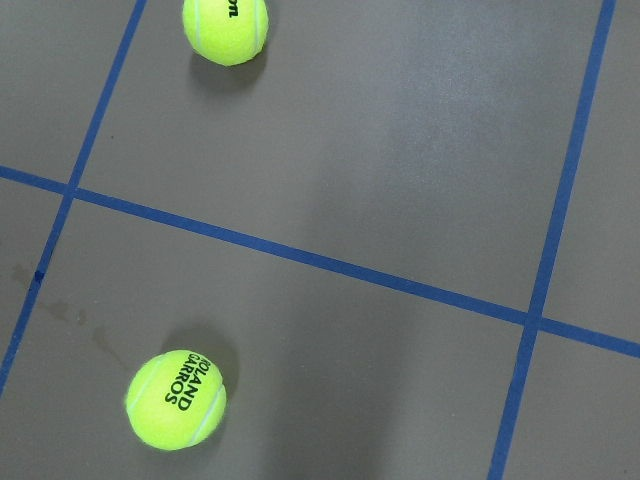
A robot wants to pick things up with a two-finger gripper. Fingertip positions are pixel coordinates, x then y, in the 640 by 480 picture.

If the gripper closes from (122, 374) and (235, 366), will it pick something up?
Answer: Yes

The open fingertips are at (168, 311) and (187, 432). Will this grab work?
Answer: No

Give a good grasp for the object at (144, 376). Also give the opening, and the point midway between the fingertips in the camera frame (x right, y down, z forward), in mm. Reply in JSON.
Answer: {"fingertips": [[160, 340], [201, 458]], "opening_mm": 89, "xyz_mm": [-102, 116, 335]}

